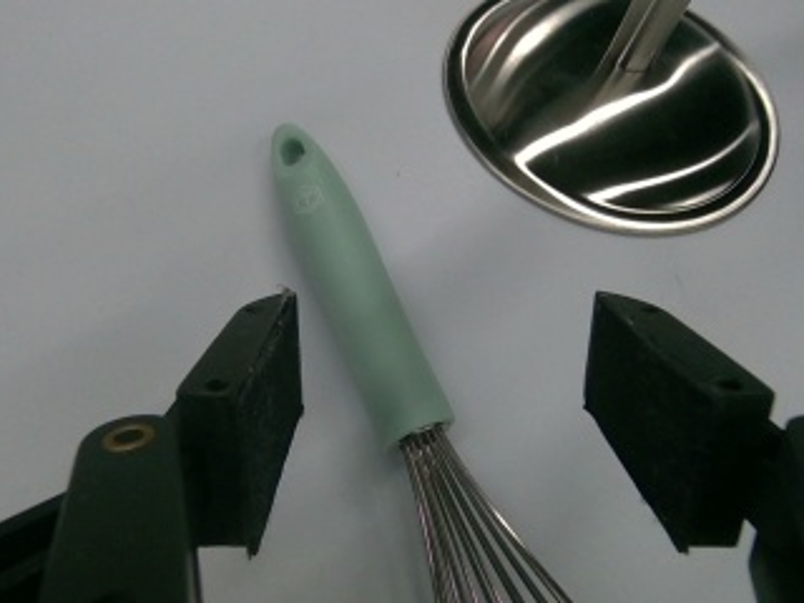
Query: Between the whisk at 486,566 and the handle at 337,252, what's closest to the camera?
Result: whisk
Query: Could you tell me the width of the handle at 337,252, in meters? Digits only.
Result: 0.022
